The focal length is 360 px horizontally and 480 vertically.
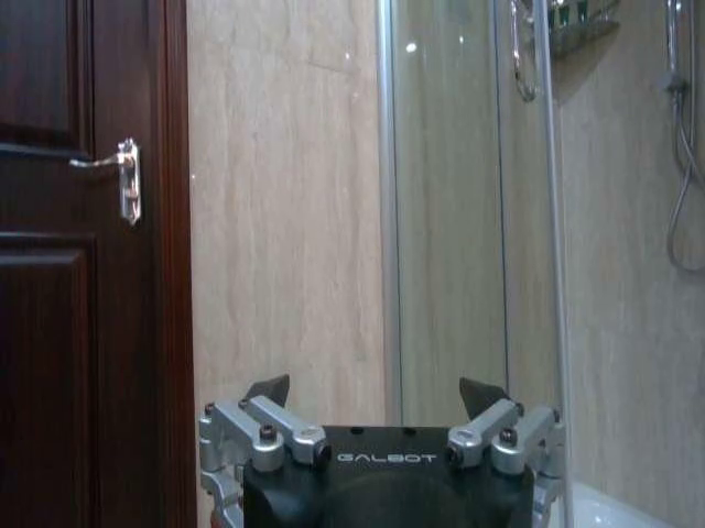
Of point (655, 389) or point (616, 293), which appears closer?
point (655, 389)

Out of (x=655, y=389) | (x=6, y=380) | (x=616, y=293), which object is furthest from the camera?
(x=616, y=293)

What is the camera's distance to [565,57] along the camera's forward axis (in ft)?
4.711

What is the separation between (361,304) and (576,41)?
1.167 metres

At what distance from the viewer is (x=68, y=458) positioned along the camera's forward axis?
0.755m

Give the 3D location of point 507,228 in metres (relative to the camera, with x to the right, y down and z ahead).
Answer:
(0.287, -0.052, 0.694)

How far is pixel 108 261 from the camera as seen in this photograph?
0.796m

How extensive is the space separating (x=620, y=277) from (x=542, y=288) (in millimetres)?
834

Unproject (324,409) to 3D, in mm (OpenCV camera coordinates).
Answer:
(-88, 280, 916)

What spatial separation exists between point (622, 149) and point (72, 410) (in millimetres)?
1712

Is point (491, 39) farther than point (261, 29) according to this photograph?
No

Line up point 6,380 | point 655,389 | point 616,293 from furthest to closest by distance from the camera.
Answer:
1. point 616,293
2. point 655,389
3. point 6,380

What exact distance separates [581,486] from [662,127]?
3.170ft

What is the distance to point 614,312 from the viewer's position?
1259mm

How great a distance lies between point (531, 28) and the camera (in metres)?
0.670

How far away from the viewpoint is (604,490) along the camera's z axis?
1.263 meters

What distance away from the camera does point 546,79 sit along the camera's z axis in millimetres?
650

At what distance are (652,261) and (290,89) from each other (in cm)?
121.4

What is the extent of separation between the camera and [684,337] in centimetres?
109.7

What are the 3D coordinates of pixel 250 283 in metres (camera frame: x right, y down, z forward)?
(-0.255, 0.033, 0.845)

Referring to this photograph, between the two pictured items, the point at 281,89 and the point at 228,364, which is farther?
the point at 281,89

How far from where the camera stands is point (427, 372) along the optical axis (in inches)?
34.98

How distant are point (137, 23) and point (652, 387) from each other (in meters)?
1.679
